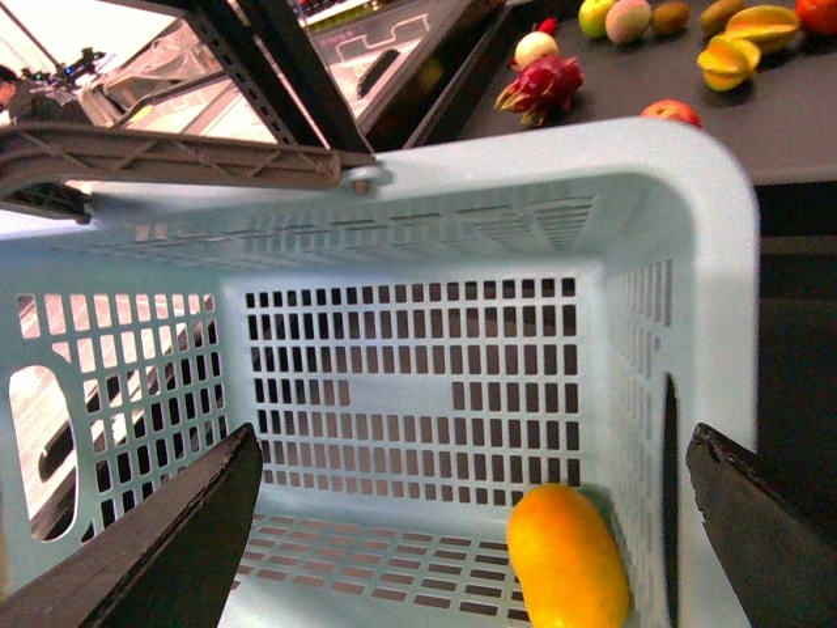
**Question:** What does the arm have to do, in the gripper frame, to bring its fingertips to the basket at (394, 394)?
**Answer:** 2.9 cm to the left / 19.2 cm down / 25.8 cm forward

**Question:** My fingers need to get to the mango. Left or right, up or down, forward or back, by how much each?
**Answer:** 7.5 cm to the right / 19.4 cm down / 11.2 cm forward

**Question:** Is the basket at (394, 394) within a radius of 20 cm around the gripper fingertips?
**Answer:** no

